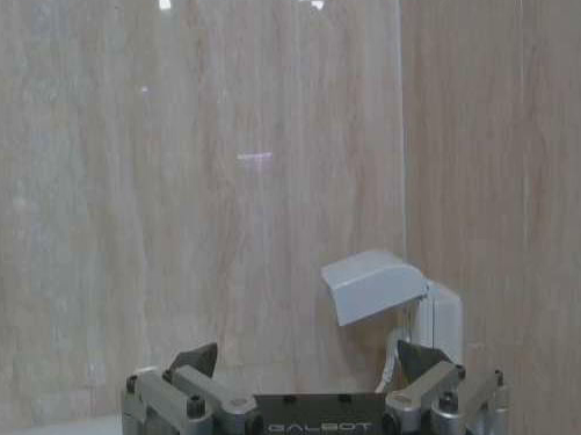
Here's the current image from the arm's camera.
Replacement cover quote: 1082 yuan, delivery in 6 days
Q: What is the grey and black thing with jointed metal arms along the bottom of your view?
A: It is my own gripper.
Q: Give the depth of the spot at (x=44, y=403) relative to the camera. Reply in plain English.
A: The photo places the spot at (x=44, y=403) at a depth of 515 mm.
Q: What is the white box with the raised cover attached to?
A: It is attached to the beige wall.
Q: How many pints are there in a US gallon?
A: 8 pints
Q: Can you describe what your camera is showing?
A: My gripper is in front of a glossy beige wall with a streaked pattern, where a small white box with a raised cover is mounted.
Q: Looking at this photo, what's the depth of the small white wall box located at (x=378, y=285)? Reply in plain English.
A: In this image, the depth of the small white wall box located at (x=378, y=285) is roughly 362 mm.
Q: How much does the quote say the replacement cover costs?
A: The replacement cover is quoted at 1082 yuan.
